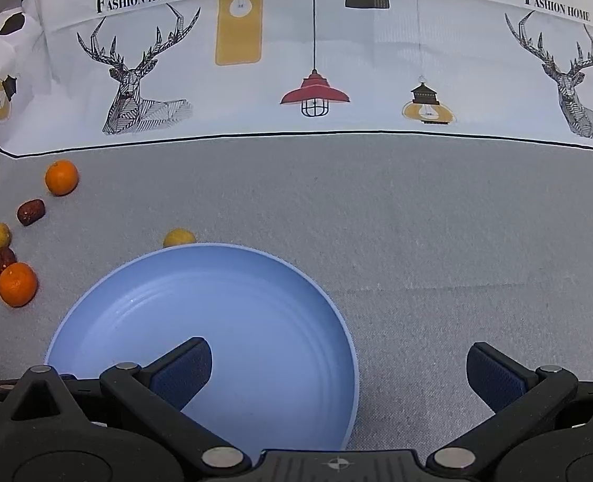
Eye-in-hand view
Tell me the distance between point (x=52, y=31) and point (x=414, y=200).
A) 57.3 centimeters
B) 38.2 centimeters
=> A)
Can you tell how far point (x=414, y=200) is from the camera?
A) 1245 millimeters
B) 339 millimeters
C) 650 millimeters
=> B)
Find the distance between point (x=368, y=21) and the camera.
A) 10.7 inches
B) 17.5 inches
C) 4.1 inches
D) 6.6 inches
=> B)
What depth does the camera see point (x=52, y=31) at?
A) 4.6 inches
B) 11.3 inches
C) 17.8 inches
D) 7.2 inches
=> C)
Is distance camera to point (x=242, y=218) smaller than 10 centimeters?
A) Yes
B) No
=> B)
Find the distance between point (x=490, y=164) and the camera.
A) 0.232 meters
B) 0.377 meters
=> B)
